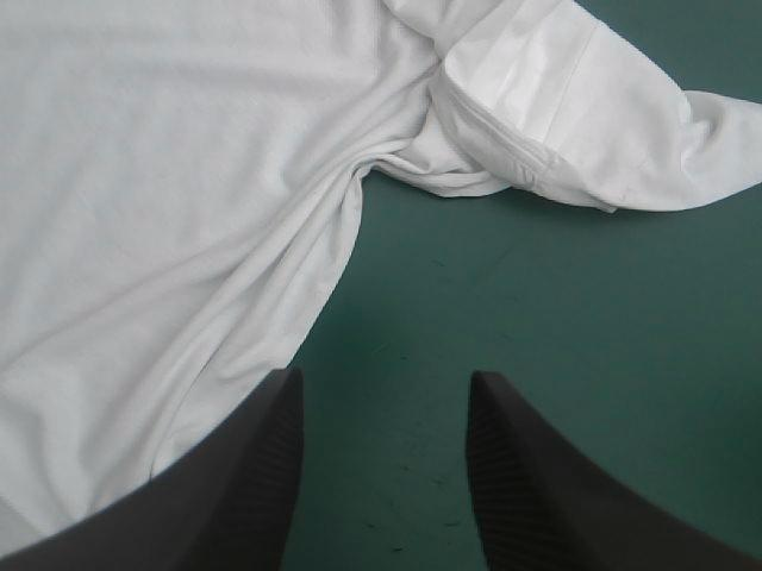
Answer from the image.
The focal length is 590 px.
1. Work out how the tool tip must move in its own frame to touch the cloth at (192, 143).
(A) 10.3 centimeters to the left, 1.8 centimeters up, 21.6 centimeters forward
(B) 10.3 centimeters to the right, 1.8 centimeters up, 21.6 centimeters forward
A
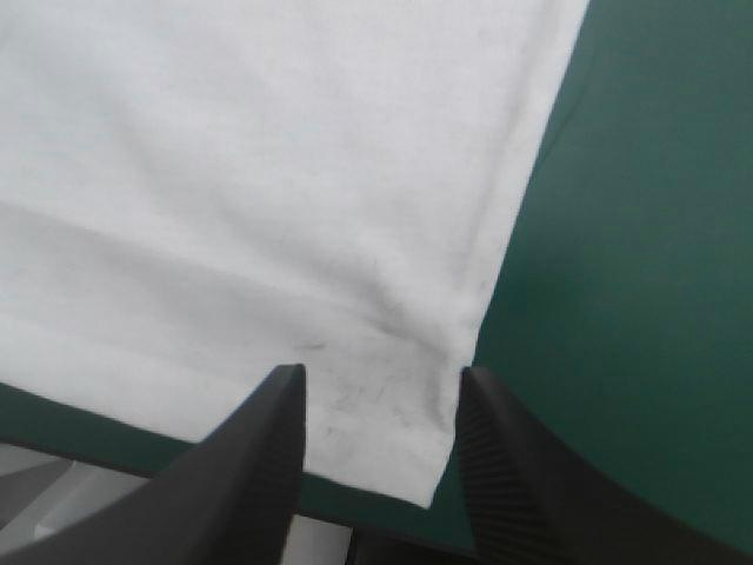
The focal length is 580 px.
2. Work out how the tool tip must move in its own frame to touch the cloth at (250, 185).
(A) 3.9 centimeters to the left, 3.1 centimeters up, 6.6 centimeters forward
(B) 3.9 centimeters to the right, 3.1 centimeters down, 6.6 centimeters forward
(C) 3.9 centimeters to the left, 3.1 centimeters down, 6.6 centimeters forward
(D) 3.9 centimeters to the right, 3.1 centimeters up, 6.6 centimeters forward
A
